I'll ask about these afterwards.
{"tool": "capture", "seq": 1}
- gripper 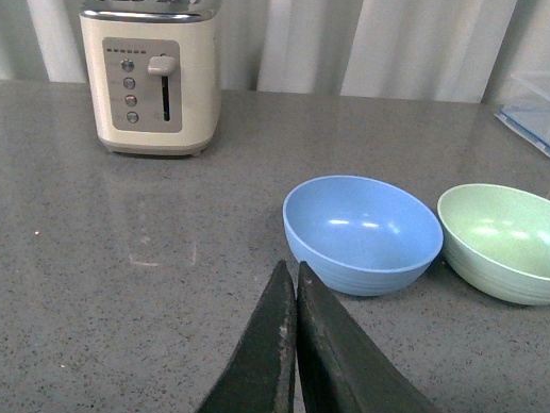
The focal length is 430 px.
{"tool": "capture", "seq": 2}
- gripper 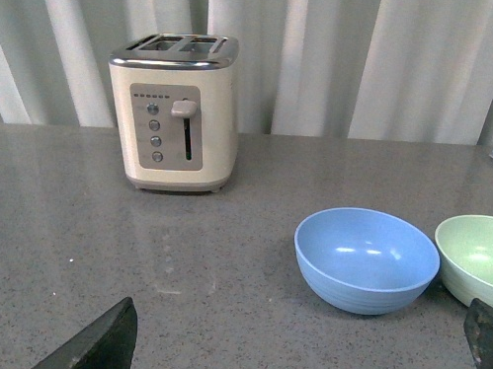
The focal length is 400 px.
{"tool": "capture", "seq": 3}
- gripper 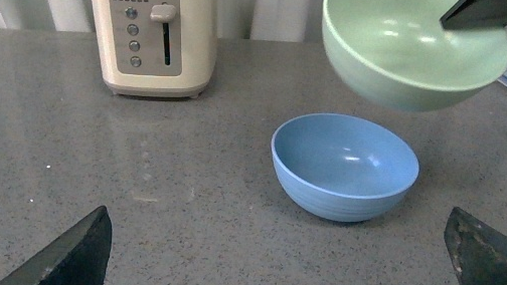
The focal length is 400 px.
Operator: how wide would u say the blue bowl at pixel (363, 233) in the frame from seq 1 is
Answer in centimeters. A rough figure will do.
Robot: Roughly 13 cm
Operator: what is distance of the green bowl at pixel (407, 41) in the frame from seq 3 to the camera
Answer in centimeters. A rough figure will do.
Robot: Roughly 37 cm
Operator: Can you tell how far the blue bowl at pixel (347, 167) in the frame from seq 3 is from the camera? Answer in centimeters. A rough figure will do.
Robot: Roughly 42 cm
